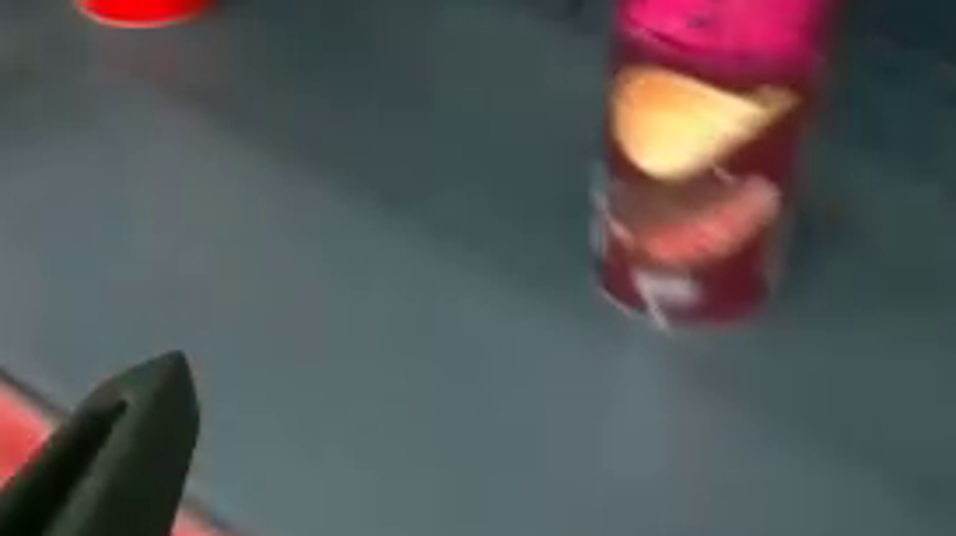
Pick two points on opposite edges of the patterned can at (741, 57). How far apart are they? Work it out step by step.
Physical size ≈ 5.8 cm
Endpoints: (618, 29), (816, 75)
Apparent size = sqrt((816 - 618)^2 + (75 - 29)^2) = 203 px
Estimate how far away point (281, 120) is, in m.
0.479
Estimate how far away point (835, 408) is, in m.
0.395
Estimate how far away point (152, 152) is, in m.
0.461
